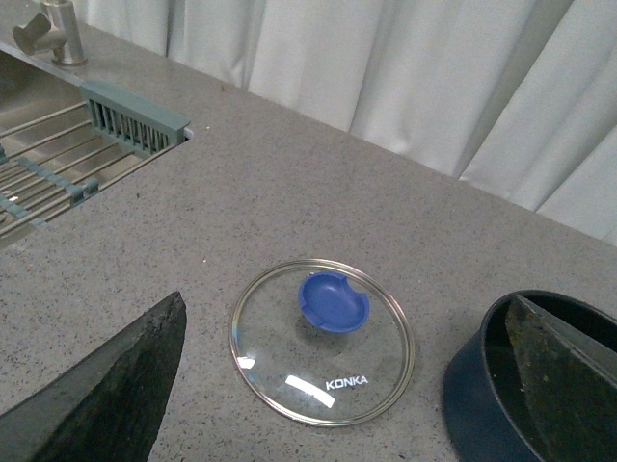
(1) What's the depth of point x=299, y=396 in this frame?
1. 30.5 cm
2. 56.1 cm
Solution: 1
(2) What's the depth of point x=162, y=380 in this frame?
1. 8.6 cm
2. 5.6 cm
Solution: 1
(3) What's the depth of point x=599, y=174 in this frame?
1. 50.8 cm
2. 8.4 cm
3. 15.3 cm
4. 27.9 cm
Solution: 1
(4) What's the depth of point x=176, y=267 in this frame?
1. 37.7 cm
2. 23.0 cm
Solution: 1
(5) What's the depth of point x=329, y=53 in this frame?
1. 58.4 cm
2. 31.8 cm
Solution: 1
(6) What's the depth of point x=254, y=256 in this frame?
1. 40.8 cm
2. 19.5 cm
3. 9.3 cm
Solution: 1
